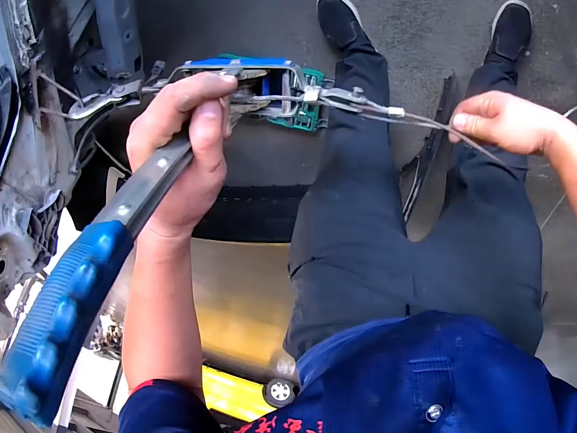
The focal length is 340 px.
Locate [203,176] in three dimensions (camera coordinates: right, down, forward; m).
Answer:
(-0.062, -0.028, 0.235)

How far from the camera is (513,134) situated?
300 millimetres

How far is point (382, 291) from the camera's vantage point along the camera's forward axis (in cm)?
44.3

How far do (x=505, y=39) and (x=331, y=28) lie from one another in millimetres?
470

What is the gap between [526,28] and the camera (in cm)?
60.3

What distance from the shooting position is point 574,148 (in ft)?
0.811

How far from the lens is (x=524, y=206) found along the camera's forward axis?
49.7cm

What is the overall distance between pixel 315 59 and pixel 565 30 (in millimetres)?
787

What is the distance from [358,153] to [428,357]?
19.30 inches

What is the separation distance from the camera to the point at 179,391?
291 millimetres

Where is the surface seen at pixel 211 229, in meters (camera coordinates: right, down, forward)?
(-0.408, 0.067, 1.717)

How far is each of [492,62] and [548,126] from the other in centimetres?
56.3

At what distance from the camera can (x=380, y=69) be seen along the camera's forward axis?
77.6 centimetres

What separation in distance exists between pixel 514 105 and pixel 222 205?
146.3 cm

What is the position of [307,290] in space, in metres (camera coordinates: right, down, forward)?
(0.027, 0.113, 0.510)

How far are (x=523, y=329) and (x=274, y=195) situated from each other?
126.3 centimetres

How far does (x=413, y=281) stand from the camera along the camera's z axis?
436 mm

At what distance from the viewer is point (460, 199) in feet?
1.795
